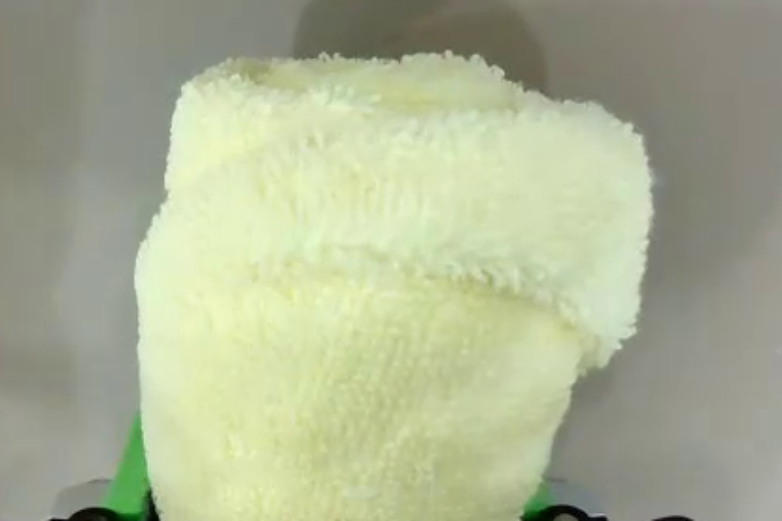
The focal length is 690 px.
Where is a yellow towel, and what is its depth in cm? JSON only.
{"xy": [384, 340], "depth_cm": 8.2}
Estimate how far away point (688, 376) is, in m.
0.144
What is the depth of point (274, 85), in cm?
8.5
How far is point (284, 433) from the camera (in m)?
0.087
